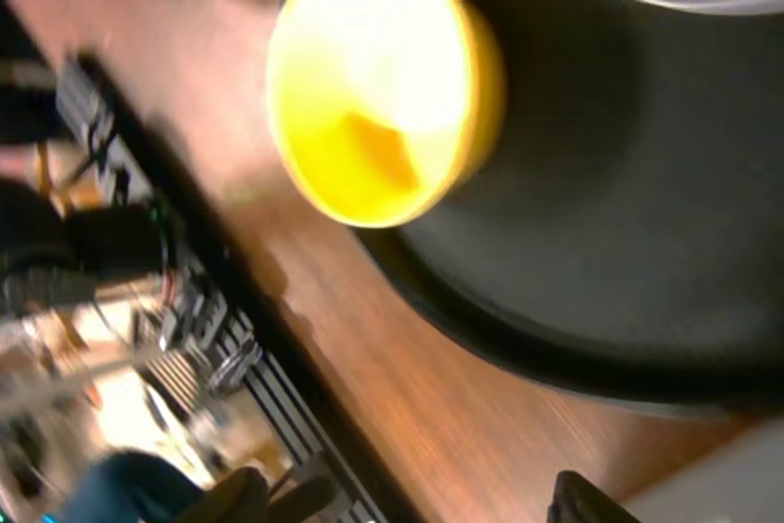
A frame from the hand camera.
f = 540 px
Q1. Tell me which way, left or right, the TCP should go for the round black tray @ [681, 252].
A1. right

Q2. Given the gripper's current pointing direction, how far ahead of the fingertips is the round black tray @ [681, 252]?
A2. 14.1 cm

